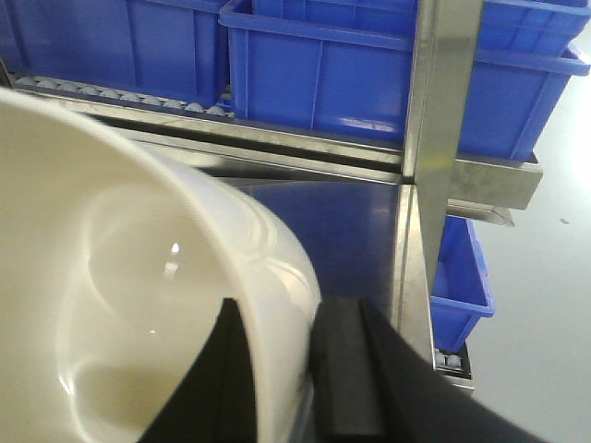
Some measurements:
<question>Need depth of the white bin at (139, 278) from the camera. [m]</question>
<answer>0.165 meters</answer>
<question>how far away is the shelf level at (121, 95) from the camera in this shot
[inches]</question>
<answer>29.0 inches</answer>
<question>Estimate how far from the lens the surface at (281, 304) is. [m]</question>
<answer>0.097 meters</answer>
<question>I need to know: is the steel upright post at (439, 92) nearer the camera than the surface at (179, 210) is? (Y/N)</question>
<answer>N</answer>
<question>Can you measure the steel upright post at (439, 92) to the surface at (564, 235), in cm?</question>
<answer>130.0 centimeters</answer>
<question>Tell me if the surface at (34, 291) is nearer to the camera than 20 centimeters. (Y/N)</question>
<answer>Y</answer>
